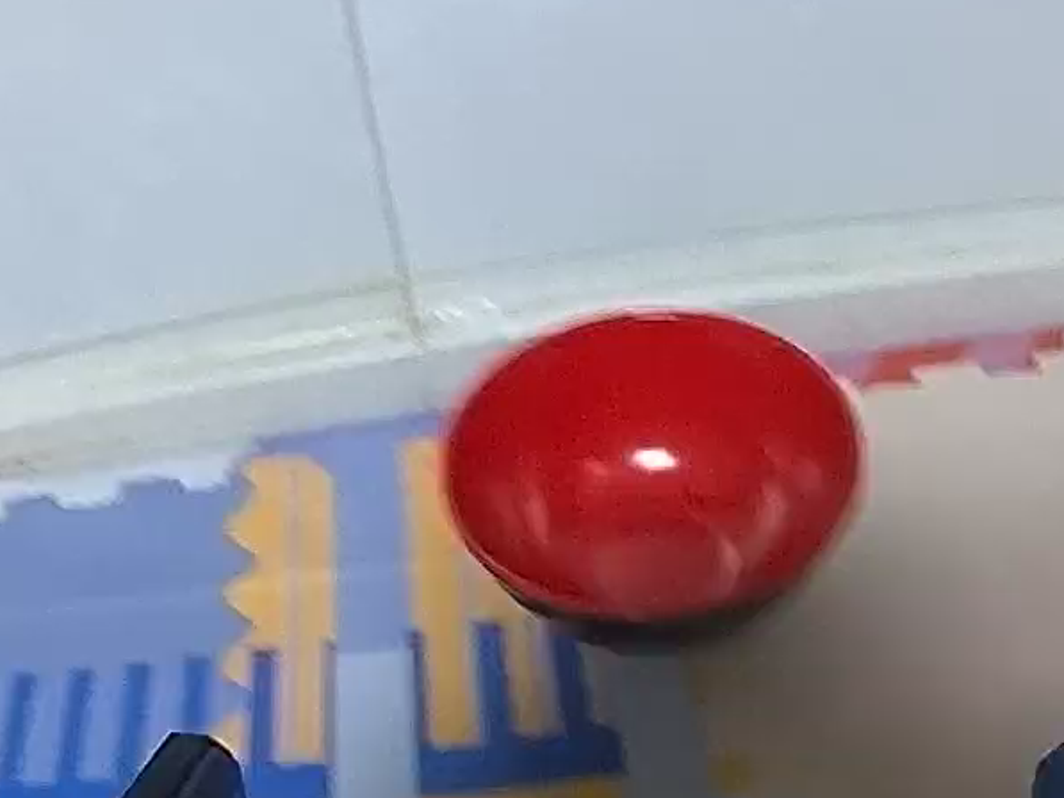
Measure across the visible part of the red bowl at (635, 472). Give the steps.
True span ≈ 11.9 cm
Edge pixels: (443, 480), (860, 465)
Span in the image = sqrt((860 - 443)^2 + (480 - 465)^2) = 417 px
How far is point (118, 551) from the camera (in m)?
0.362
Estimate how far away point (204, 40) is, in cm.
29.9
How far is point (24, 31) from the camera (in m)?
0.281
